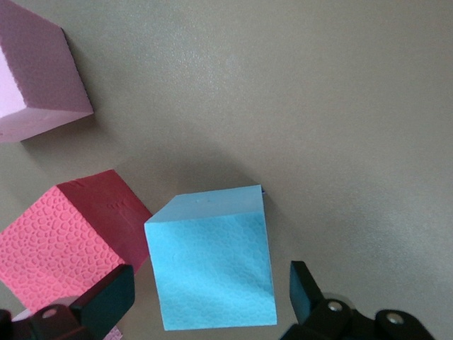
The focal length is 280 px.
- side-to-side offset of the red cube at (67, 240) from fingertips
(Unit: cm) Answer in JSON. Use signs: + is left.
- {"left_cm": 7.1}
- The red cube at (67, 240) — depth? (Unit: cm) Answer in JSON.
- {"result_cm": 13.8}
